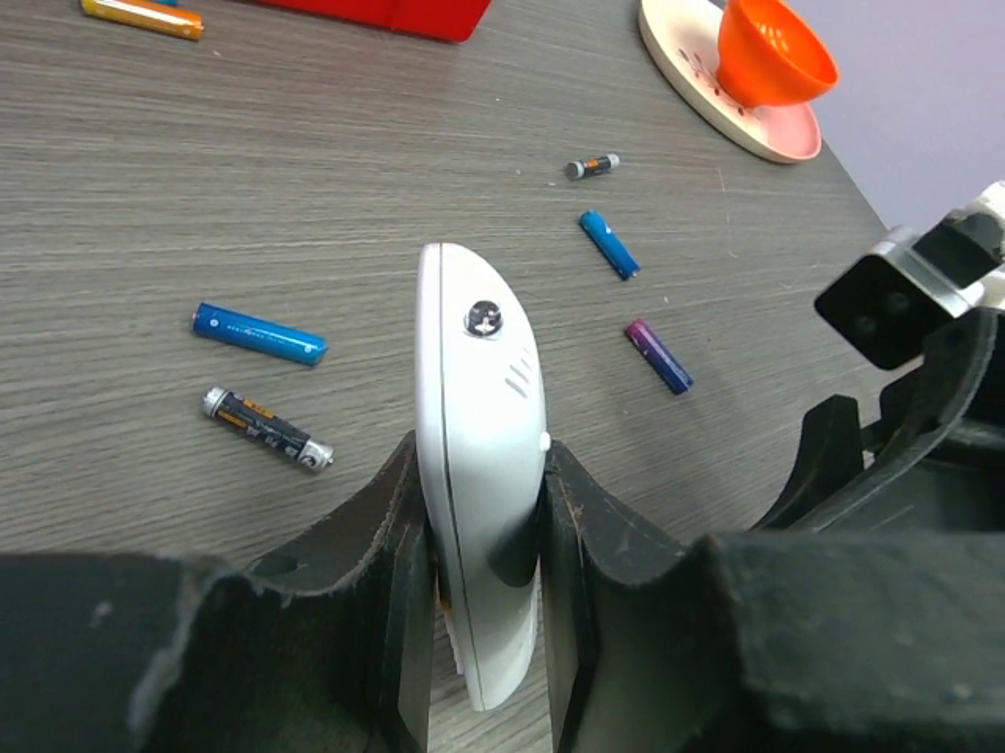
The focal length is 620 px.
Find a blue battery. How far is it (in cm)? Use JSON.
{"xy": [214, 322], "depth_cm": 19.7}
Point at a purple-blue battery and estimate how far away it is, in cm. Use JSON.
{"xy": [639, 333], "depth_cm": 30.5}
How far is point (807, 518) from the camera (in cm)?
16.1
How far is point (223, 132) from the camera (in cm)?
24.7
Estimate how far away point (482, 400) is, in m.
0.08
